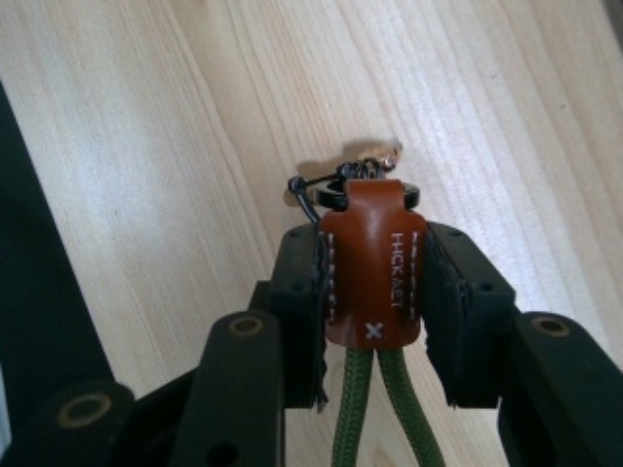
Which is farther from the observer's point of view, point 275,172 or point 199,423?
point 275,172

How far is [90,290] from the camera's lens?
0.198m

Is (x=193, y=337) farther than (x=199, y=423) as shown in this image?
Yes

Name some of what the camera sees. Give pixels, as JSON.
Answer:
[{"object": "green cord", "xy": [405, 401]}, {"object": "black ring", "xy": [329, 191]}]

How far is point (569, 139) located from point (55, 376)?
252mm

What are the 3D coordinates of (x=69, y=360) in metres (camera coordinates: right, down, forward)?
(-0.111, 0.059, 0.200)

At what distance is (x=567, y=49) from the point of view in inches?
6.71

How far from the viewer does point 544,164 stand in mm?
173

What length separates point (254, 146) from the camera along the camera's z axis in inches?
7.36

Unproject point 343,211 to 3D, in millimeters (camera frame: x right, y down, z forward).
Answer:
(7, -4, 85)

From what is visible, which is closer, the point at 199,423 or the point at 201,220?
the point at 199,423

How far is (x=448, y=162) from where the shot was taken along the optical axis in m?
0.177

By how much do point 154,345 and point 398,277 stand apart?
0.147 m

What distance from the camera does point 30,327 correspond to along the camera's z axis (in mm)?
202

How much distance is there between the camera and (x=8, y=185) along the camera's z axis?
0.201 metres

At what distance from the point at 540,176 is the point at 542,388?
143 millimetres

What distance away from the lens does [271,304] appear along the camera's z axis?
0.070 metres

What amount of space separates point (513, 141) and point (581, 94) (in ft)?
0.112
